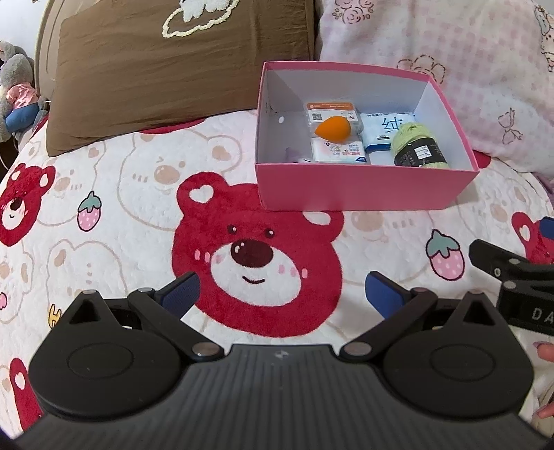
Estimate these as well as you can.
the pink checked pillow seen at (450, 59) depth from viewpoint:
31.0 cm.
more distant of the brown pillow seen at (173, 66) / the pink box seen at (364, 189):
The brown pillow.
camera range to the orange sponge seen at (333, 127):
35.5 cm.
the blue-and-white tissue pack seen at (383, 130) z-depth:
38.3 cm.
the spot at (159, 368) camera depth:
4.9 cm.
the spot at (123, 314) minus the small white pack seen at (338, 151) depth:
-28.5 cm.
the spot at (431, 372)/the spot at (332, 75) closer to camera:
The spot at (431, 372).
